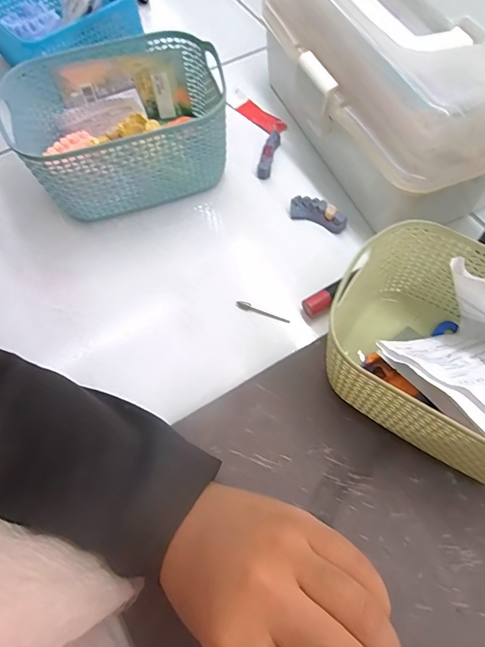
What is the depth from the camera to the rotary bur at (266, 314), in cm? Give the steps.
Edges: (235, 303), (290, 321)
Actual span parallel to the image plane ≈ 4.6 cm
Span in the image = √((290 − 235)² + (321 − 303)²) = 58 px
Focal length ≈ 430 px
Depth = focal length × actual span ÷ span in the image = 430 × 4.6 ÷ 58 = 34.1 cm
